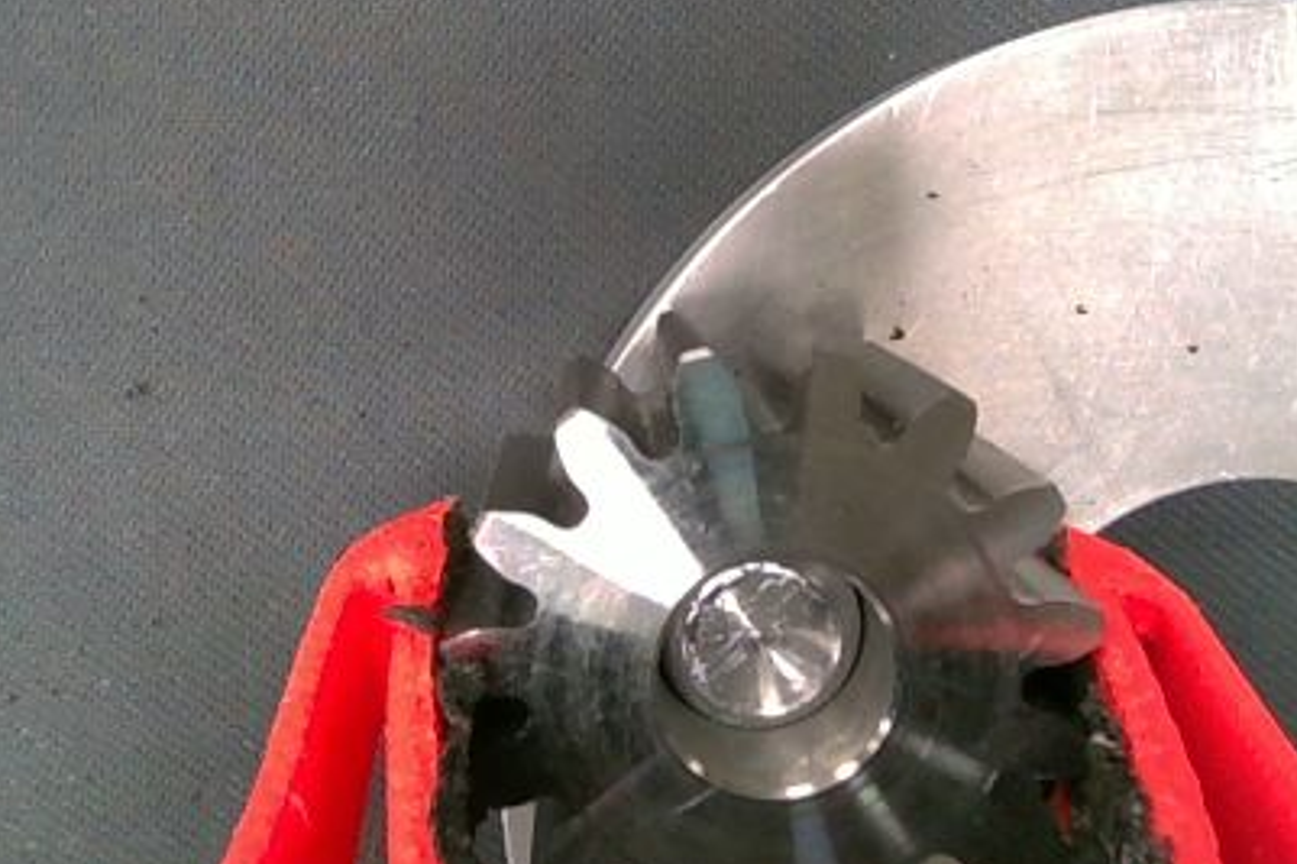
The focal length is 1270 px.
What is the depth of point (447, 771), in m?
0.074
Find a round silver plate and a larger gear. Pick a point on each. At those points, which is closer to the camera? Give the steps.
Round silver plate: at (1240, 237), depth ≈ 11.0 cm
Larger gear: at (758, 642), depth ≈ 7.9 cm
Compare the depths: 7.9 < 11.0
Closer to the camera: larger gear
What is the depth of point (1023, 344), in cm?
11.1
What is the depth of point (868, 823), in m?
0.077
